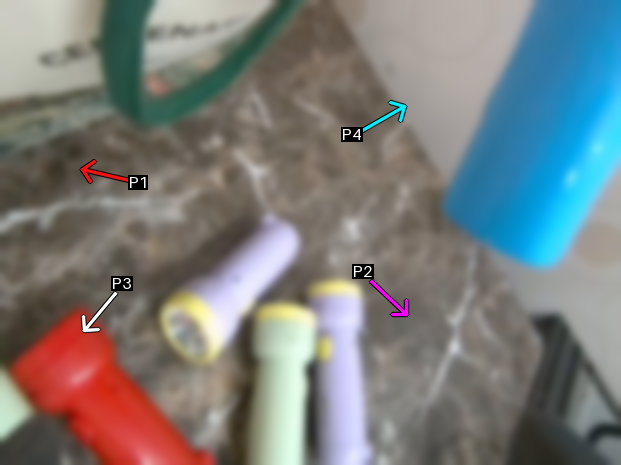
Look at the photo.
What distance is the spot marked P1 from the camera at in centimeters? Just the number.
30.8
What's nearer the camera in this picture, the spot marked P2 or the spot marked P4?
spot marked P2
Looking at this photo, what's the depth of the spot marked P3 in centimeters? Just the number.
24.2
